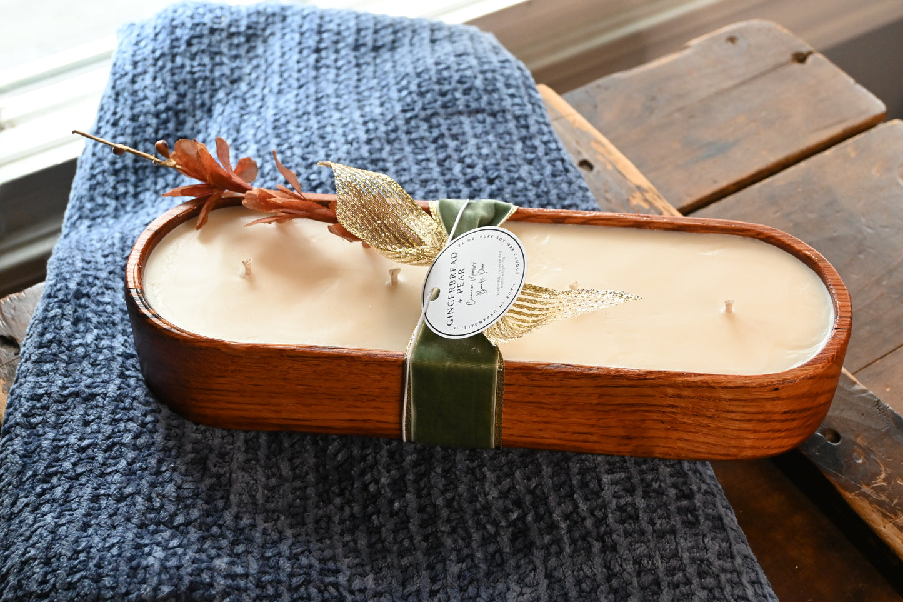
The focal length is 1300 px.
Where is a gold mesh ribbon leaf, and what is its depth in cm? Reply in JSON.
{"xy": [550, 309], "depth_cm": 57.0}
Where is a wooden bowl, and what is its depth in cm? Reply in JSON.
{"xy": [527, 386], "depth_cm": 56.0}
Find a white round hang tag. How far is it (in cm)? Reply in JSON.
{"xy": [474, 281], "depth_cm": 57.8}
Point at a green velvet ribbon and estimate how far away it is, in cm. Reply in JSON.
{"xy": [457, 363], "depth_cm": 55.7}
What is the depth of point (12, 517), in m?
0.58
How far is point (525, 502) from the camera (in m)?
0.60
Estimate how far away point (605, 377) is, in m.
0.55
